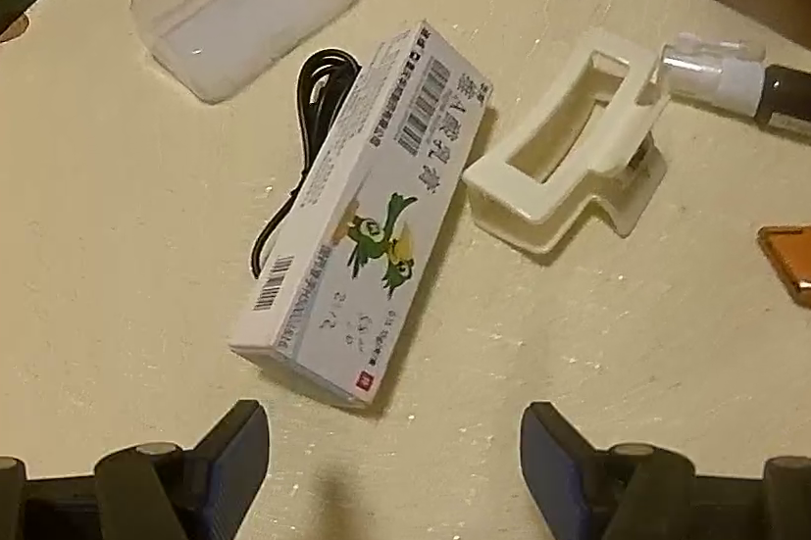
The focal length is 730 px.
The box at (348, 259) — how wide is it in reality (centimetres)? Looks like 4.5 centimetres.
